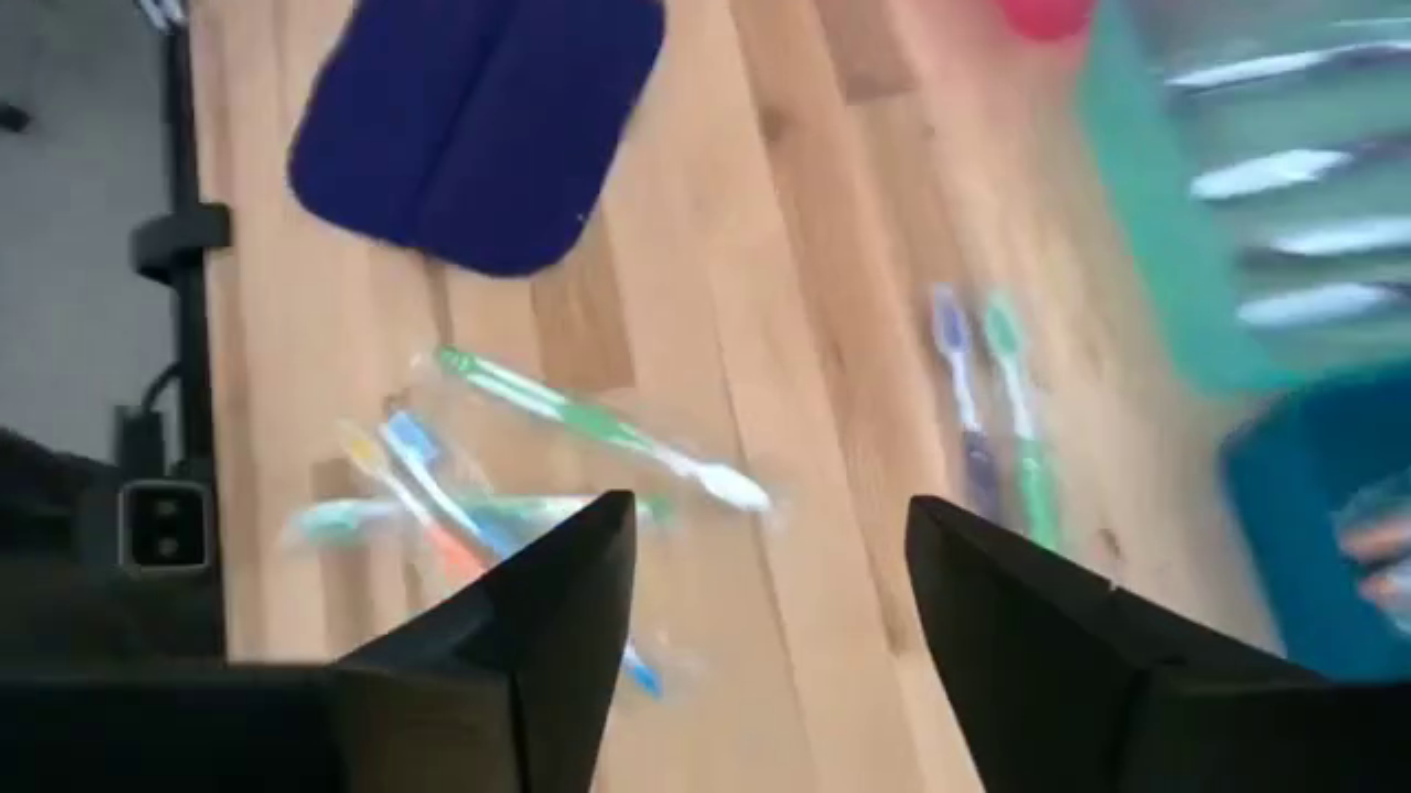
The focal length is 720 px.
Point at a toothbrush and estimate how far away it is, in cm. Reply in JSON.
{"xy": [481, 373], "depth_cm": 36.1}
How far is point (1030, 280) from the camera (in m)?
0.328
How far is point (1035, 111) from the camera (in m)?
0.343
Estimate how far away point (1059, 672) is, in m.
0.070
